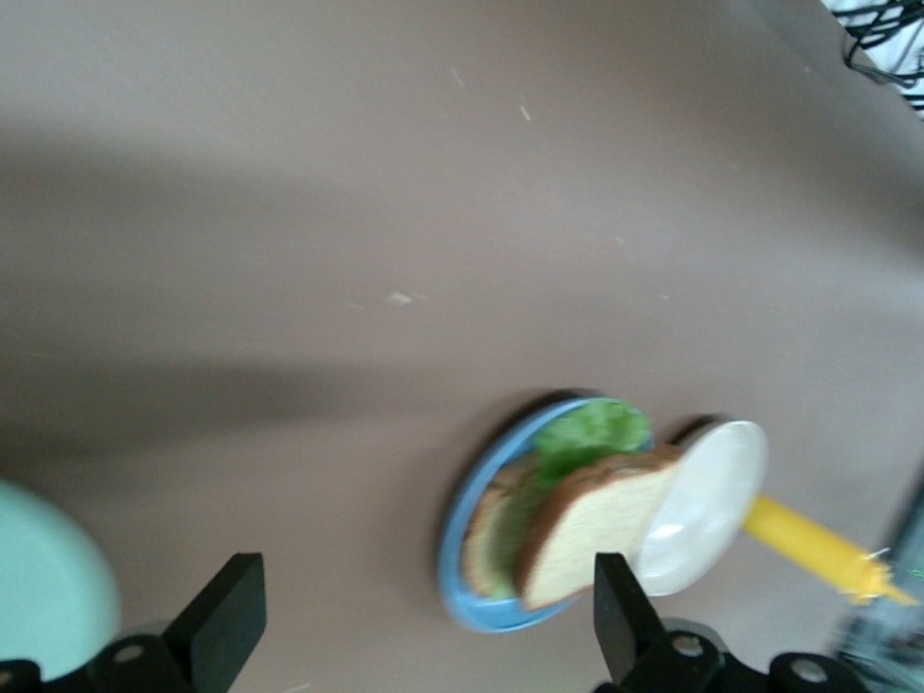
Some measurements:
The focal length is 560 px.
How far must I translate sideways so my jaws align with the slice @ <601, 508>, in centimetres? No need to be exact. 11 centimetres right
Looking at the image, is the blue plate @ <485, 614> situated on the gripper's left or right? right
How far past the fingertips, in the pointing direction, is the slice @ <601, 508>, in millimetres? 226 millimetres
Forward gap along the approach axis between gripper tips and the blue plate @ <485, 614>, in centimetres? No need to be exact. 25 centimetres
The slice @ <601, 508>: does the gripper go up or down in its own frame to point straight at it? down
